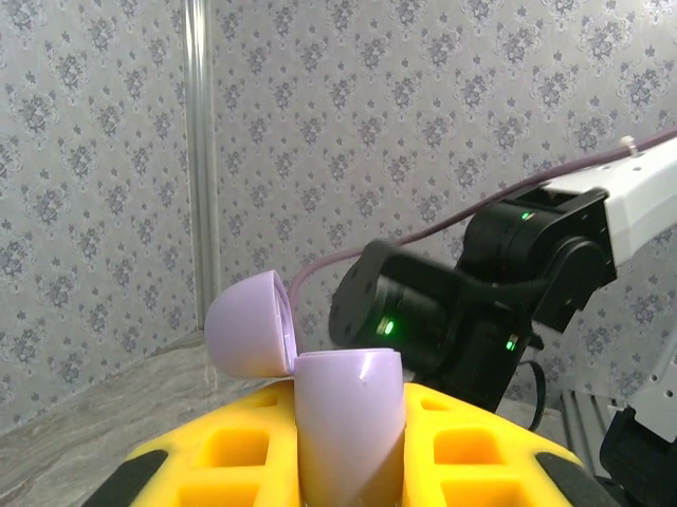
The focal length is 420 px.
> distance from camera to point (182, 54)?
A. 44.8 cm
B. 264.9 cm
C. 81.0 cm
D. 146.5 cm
C.
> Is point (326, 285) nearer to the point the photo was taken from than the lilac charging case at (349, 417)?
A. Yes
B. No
B.
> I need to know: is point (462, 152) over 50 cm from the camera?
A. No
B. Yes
B.
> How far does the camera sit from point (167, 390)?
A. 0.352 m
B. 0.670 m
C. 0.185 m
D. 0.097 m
B.
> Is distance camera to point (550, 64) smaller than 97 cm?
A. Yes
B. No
A.
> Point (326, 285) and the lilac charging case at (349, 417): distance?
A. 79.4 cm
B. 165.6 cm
A.
